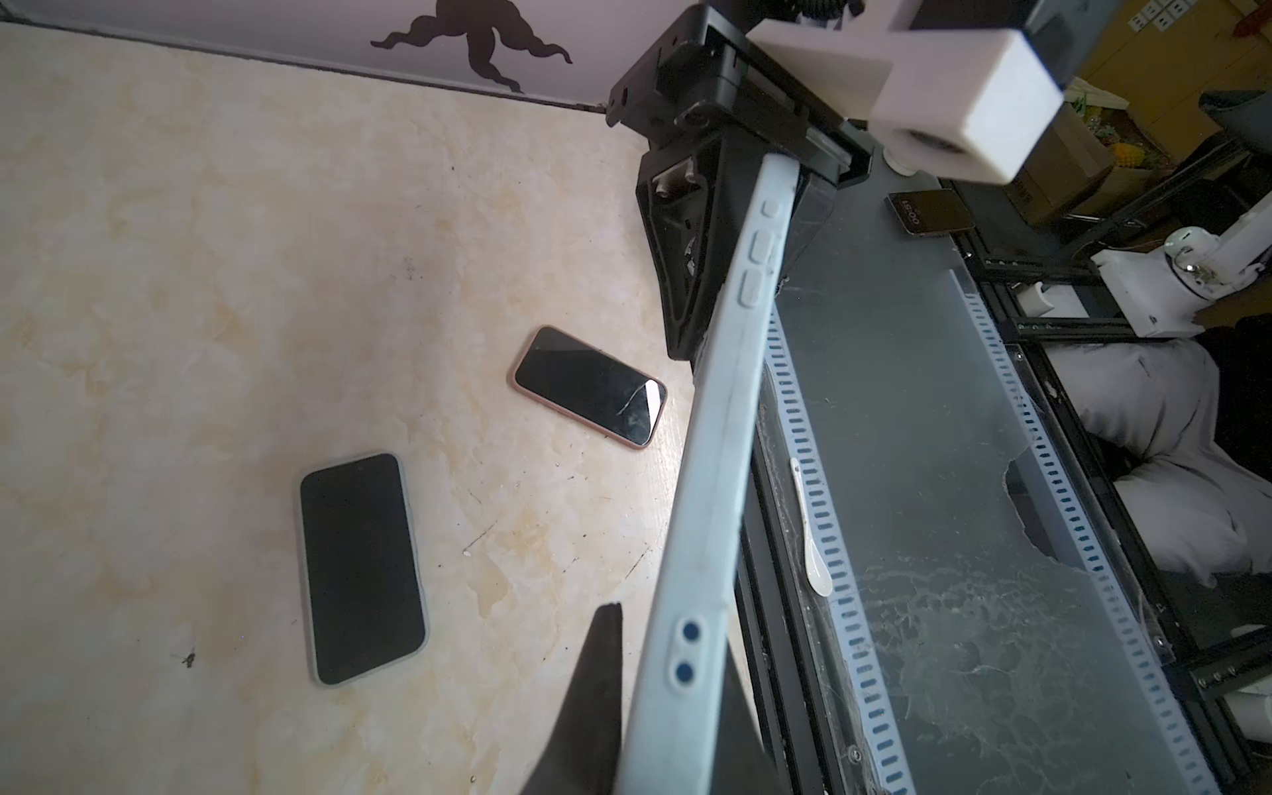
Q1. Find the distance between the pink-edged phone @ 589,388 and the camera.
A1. ~451 mm

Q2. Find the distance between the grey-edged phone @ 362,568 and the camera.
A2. ~345 mm

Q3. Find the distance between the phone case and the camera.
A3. ~70 mm

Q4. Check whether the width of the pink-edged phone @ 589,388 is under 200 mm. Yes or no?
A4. yes

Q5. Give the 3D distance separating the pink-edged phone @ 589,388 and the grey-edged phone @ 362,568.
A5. ~234 mm

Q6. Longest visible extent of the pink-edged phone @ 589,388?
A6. ~151 mm

